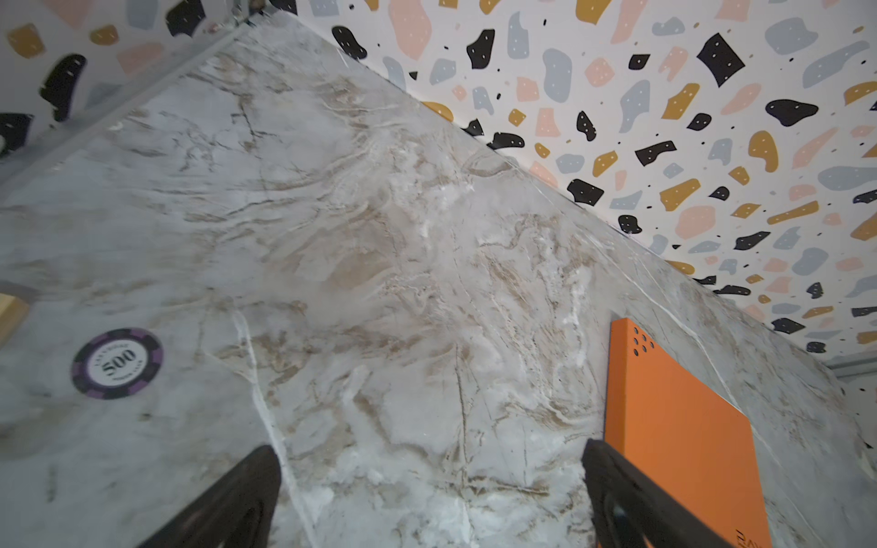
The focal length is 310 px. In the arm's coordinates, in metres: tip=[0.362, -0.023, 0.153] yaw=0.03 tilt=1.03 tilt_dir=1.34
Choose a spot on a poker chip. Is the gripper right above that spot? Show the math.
Poker chip: pixel (118, 363)
Spot straight below the gripper: (344, 470)
Error right in the image: about -0.143 m
Error up in the image: about 0.054 m
Image right, in the arm's axes = (cos(yaw), sin(yaw)) = (cos(0.03), sin(0.03)) = (1.000, 0.030)
Image up, in the arm's axes = (-sin(yaw), cos(yaw)) = (-0.030, 1.000)
Move = error right * image right + error up * image up = -0.143 * (1.000, 0.030) + 0.054 * (-0.030, 1.000) = (-0.145, 0.050) m
Target = tip + move = (0.362, -0.023) + (-0.145, 0.050) = (0.217, 0.027) m
Distance to move = sqrt((-0.145)^2 + 0.050^2) = 0.153 m
Lined up (within 0.02 m)? 0.153 >= 0.02, so no
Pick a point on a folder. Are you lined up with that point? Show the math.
Folder: pixel (682, 441)
Spot straight below the gripper: (344, 470)
Error right in the image: about 0.363 m
Error up in the image: about 0.022 m
Image right, in the arm's axes = (cos(yaw), sin(yaw)) = (cos(0.03), sin(0.03)) = (1.000, 0.030)
Image up, in the arm's axes = (-sin(yaw), cos(yaw)) = (-0.030, 1.000)
Move = error right * image right + error up * image up = 0.363 * (1.000, 0.030) + 0.022 * (-0.030, 1.000) = (0.362, 0.033) m
Target = tip + move = (0.362, -0.023) + (0.362, 0.033) = (0.724, 0.010) m
Distance to move = sqrt(0.362^2 + 0.033^2) = 0.364 m
Lined up (within 0.02 m)? 0.364 >= 0.02, so no
